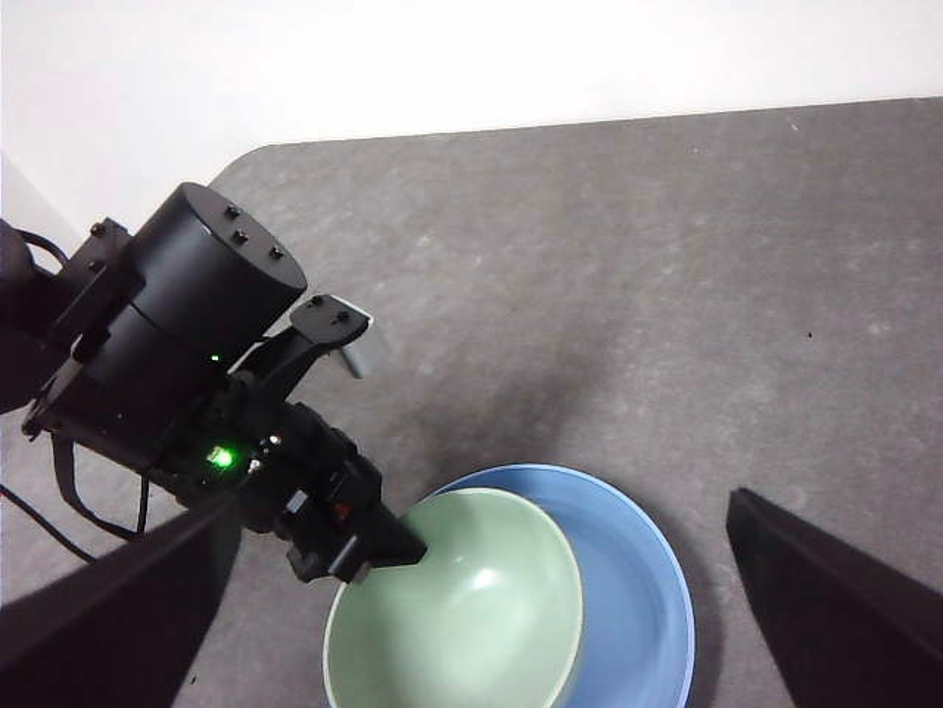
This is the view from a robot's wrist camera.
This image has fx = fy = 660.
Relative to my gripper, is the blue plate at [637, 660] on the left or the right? Right
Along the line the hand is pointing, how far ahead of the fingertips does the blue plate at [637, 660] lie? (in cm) 15.9 centimetres
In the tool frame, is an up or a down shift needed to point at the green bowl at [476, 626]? Down
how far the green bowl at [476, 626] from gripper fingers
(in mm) 278 millimetres
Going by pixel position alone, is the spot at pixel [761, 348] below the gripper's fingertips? No
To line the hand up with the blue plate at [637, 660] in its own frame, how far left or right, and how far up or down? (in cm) 7.9 centimetres to the right, 20.0 centimetres down
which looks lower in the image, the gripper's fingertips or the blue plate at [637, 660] The blue plate at [637, 660]
